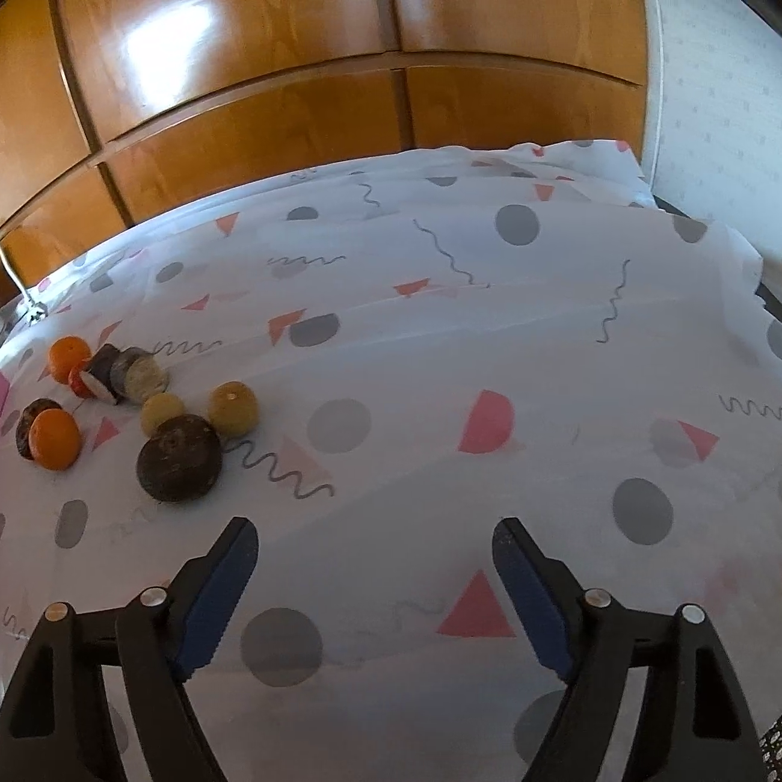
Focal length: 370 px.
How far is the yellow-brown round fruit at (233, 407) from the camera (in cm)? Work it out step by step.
Real span ≈ 2.7 cm
Opposite edges: (233, 381), (233, 438)
Span in the image = 438 − 381 = 57 px
Distance = focal length × real span / span in the image = 370 × 2.7 / 57 = 17.5 cm
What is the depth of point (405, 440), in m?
0.160
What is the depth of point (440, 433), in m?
0.160
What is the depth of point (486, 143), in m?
0.366
